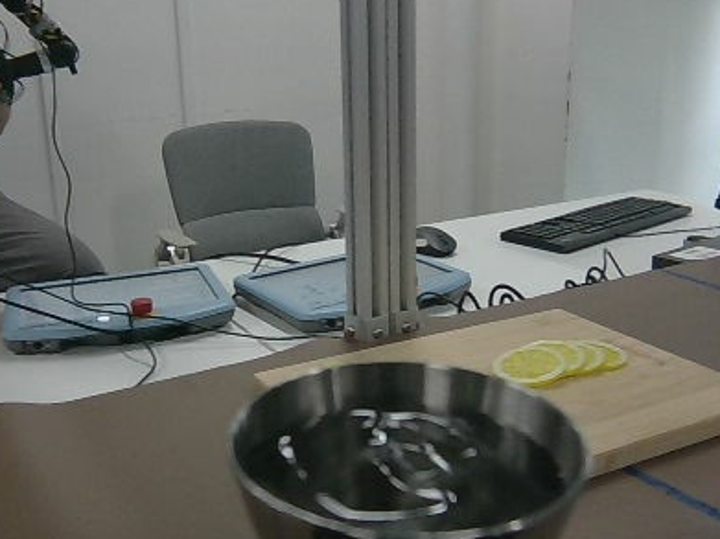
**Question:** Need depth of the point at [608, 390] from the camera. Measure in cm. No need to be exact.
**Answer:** 66 cm

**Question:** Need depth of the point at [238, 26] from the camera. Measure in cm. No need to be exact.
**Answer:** 271 cm

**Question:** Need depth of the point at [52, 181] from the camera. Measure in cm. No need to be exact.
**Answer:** 251 cm

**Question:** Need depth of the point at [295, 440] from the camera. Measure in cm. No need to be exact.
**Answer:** 14 cm

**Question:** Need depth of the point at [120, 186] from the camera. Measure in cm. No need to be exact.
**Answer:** 262 cm

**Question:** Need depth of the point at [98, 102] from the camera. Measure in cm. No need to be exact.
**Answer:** 252 cm

